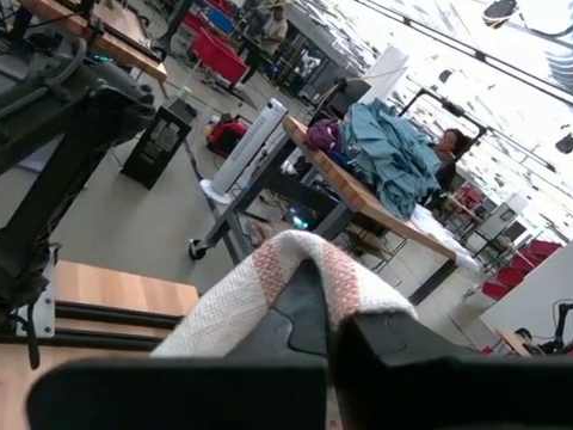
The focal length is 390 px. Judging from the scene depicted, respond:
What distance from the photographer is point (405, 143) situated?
5.753ft

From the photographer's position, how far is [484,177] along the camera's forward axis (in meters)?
5.07

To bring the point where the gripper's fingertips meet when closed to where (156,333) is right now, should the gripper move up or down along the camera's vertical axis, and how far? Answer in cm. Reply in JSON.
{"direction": "down", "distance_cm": 20.6}

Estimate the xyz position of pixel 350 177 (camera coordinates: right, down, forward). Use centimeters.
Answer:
(28.1, -16.7, 171.0)

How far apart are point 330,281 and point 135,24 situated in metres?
2.42

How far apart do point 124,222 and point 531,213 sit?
4.99 metres

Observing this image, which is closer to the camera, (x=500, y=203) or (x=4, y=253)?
(x=4, y=253)

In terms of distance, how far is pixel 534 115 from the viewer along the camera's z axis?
473.6 centimetres

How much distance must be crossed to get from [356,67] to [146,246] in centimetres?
413.5

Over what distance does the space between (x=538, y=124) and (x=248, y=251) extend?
14.898ft

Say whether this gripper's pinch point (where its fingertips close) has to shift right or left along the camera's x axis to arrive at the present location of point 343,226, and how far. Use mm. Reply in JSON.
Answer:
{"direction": "right", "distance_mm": 232}

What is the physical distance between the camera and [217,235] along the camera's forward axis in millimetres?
2253

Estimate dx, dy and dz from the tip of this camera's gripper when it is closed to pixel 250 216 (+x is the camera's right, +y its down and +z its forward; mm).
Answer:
(-215, -8, 2069)

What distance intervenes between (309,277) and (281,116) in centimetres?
284.3

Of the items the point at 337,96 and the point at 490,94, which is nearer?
the point at 337,96

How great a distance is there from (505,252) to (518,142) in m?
1.43

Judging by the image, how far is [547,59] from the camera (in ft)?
12.11

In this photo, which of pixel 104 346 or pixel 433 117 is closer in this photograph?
pixel 104 346

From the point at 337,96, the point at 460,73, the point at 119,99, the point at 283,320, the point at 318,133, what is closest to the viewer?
the point at 283,320

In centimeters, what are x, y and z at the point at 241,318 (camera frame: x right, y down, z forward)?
(-1.1, 2.5, 9.4)

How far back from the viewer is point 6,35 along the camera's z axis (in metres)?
2.51

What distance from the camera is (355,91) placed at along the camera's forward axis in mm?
3595

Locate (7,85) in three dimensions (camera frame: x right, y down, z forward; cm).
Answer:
(-178.8, -83.0, 239.6)

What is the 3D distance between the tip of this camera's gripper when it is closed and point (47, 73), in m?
0.35

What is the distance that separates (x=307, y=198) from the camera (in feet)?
7.53

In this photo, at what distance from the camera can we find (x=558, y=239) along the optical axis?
4907 millimetres

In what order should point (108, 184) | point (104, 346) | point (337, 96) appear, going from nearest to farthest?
point (104, 346) < point (108, 184) < point (337, 96)
